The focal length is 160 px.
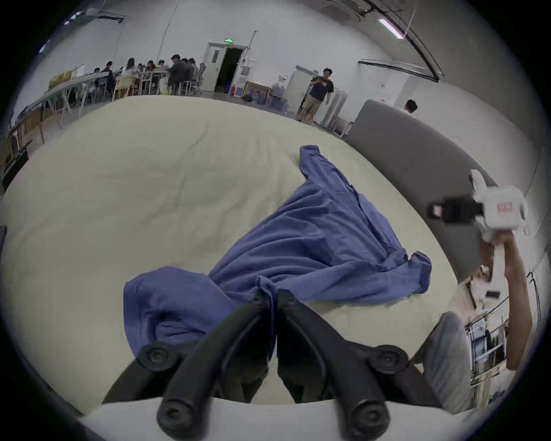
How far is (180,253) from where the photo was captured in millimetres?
163

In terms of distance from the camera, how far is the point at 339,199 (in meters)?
0.355

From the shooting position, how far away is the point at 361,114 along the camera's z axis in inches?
43.95

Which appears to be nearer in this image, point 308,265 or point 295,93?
point 308,265

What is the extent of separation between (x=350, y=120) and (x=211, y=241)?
8.806 metres

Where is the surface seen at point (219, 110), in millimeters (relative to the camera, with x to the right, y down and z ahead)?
(-286, -573, 683)

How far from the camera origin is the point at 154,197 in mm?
199

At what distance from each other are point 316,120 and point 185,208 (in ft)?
24.539

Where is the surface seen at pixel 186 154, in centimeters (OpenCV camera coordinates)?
(-19.2, -14.4, 30.1)

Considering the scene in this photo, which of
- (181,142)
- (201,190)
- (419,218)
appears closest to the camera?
(201,190)

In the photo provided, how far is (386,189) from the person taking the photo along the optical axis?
0.708 meters

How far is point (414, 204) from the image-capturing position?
750 mm

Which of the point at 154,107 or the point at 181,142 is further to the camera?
the point at 154,107

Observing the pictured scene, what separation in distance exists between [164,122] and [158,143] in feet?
0.637

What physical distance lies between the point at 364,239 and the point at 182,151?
1.397 feet

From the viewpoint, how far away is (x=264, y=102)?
16.785 ft

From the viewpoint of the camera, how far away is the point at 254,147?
17.09 inches

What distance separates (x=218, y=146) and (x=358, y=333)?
0.476 metres

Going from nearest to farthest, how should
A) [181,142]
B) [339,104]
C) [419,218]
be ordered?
1. [181,142]
2. [419,218]
3. [339,104]

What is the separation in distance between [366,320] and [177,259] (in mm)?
266

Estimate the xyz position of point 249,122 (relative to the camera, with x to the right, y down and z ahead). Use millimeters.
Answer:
(-115, -434, 628)

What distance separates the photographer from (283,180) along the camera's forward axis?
0.357 meters
